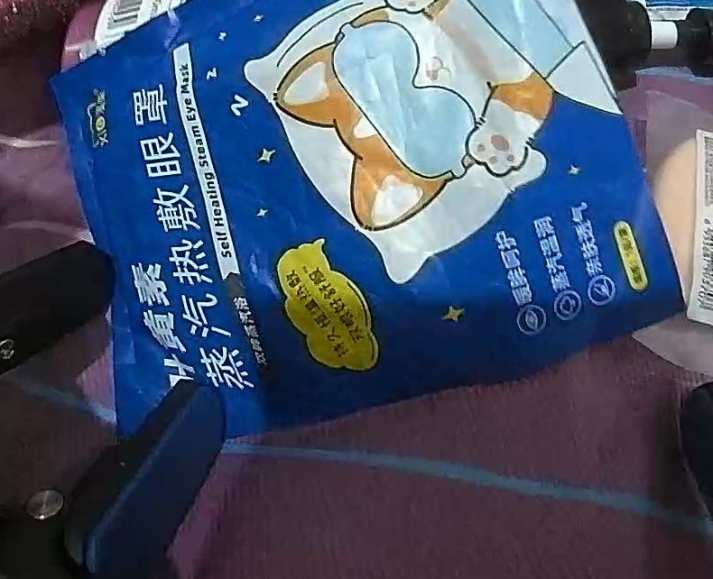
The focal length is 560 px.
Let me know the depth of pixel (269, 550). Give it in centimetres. 9.5 cm.
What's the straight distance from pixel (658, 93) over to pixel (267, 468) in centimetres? 13.4 cm.
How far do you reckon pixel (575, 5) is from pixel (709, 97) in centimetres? 7.2 cm.
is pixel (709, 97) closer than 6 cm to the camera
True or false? False.
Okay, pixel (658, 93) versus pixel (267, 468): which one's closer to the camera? Pixel (267, 468).
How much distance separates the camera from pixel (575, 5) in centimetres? 8.5 cm.
